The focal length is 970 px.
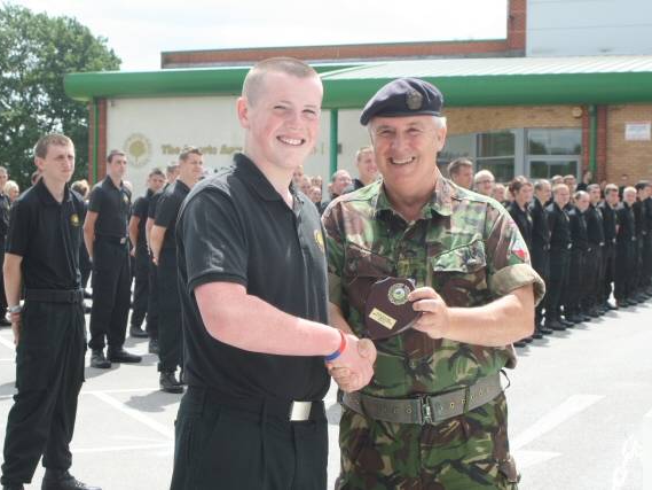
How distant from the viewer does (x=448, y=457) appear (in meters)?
2.98

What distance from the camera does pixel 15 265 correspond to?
18.6 feet

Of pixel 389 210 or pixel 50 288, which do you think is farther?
pixel 50 288

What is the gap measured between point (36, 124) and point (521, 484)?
64416 millimetres

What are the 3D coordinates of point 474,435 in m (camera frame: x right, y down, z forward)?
(0.46, 0.59, 3.02)

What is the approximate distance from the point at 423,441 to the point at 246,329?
0.79 m

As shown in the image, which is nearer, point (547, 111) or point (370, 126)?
point (370, 126)

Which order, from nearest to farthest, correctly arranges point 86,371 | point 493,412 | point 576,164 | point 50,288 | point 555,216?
point 493,412, point 50,288, point 86,371, point 555,216, point 576,164

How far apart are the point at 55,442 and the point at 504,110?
22.9 metres

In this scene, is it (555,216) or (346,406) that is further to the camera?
(555,216)

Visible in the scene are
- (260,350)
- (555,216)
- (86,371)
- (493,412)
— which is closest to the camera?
(260,350)

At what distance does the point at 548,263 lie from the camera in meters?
12.9

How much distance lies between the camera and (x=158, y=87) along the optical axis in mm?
31181

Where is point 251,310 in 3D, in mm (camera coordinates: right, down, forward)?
(-194, 170, 2530)

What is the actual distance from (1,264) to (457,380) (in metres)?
10.8

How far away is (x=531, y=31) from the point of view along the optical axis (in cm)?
3234

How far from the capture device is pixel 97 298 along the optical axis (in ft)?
32.0

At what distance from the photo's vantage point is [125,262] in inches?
397

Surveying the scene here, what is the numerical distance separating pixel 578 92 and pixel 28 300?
69.3 feet

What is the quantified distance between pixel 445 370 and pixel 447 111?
25.9m

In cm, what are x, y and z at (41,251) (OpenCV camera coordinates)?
(-168, 4, 572)

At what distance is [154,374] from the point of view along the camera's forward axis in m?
9.28

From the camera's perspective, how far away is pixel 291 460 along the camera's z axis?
286cm
